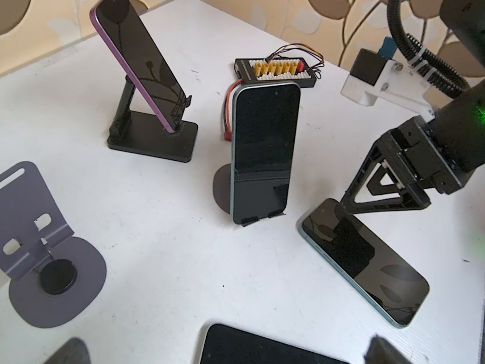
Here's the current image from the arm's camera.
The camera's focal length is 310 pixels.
(1) Could you check whether the gripper is right or left of the purple phone at (141, 54) in this image?
Solution: right
(2) Toward the purple phone at (141, 54), does the black folding stand at (155, 137) need to move up or down in the image?
Solution: up
(3) gripper right or left of the black folding stand at (155, 137)?
Solution: right
